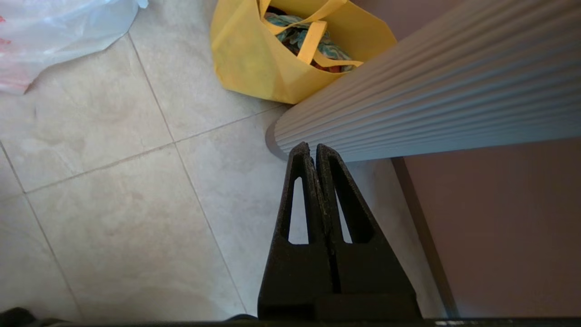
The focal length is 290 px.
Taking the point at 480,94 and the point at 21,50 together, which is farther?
the point at 21,50

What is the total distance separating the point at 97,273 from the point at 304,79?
1.947ft

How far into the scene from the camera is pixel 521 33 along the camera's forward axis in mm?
193

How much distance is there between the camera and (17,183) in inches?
23.11

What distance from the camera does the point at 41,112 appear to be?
0.605 meters

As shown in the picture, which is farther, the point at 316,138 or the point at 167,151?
the point at 167,151

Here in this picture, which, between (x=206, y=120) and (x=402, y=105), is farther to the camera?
(x=206, y=120)

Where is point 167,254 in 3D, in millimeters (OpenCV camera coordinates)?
(-284, 205, 673)

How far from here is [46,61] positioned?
584mm

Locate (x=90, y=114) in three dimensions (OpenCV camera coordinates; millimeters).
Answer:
(-437, -110, 636)

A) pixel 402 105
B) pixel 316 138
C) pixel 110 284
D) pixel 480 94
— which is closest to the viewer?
pixel 480 94

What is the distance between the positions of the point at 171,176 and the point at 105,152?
147mm

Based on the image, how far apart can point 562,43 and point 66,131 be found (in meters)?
0.781

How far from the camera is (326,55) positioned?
60.9 centimetres

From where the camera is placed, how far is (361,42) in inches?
22.28

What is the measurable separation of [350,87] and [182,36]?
0.511m

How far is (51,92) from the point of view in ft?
2.010

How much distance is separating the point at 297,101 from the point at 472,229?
1.757ft

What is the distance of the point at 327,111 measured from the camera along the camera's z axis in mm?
450

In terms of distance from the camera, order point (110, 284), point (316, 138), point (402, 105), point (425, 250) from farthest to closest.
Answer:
point (425, 250) → point (110, 284) → point (316, 138) → point (402, 105)

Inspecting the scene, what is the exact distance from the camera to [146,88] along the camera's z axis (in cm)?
67.7

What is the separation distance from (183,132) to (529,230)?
784 millimetres

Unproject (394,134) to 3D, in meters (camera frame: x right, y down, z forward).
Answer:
(0.124, -0.037, 0.350)
